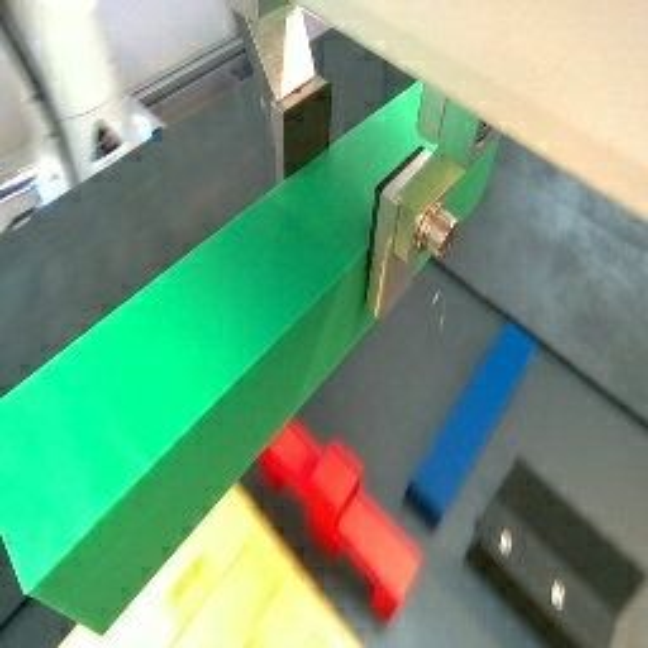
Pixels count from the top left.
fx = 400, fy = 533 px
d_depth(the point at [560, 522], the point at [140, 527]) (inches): 10.7
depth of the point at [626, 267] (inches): 17.5
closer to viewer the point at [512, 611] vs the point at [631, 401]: point at [512, 611]
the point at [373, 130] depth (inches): 6.1
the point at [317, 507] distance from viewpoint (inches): 12.6
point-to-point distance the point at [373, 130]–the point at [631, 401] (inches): 17.9
